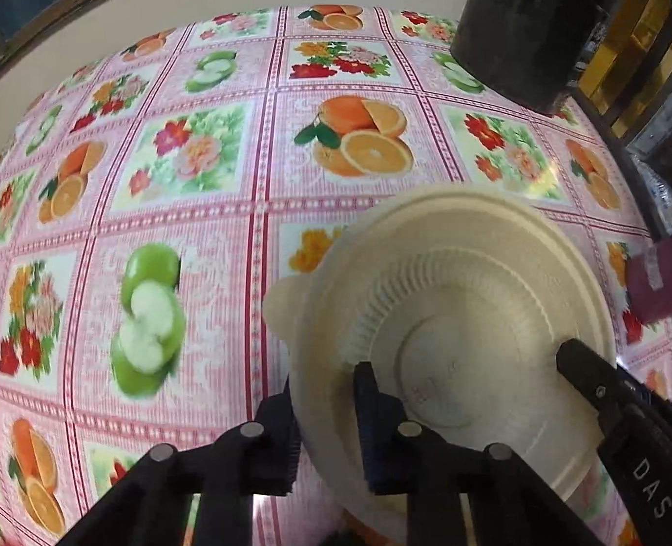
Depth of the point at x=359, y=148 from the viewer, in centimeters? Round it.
Approximately 18 centimeters

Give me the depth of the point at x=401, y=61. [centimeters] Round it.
Approximately 24 centimeters

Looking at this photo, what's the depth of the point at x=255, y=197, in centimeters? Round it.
Approximately 17 centimeters

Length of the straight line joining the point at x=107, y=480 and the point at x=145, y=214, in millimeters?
Approximately 163 millimeters

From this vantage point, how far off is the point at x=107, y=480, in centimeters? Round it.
Approximately 10 centimeters

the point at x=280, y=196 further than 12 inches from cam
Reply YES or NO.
NO

